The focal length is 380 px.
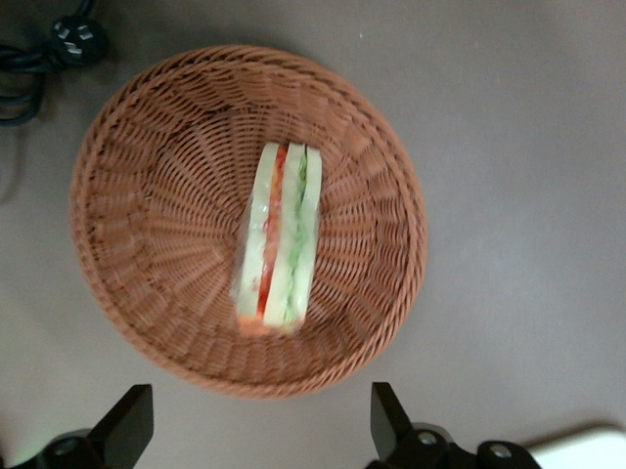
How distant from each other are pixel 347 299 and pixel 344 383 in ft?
0.281

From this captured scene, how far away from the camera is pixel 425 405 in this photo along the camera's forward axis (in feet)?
1.155

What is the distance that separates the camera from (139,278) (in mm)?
318

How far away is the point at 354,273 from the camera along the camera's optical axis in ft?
1.059

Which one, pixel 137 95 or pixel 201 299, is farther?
pixel 201 299

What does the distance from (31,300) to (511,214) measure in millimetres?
439

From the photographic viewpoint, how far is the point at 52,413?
0.396 m

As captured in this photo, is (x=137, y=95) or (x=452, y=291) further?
(x=452, y=291)

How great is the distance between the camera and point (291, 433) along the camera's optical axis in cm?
37.5

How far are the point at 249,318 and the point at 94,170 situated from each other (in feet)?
0.518

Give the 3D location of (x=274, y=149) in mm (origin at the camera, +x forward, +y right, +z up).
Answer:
(283, -31, 67)

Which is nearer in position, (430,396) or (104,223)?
(104,223)

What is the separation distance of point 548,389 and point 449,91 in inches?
10.80

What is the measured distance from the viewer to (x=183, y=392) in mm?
374

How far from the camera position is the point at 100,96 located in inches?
11.90

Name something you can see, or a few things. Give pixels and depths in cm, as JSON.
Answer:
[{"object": "basket", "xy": [128, 234], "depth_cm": 31.0}]

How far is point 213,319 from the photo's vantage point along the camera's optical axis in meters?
0.339

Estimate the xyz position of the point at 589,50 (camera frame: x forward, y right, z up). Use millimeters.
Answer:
(264, 191, 132)
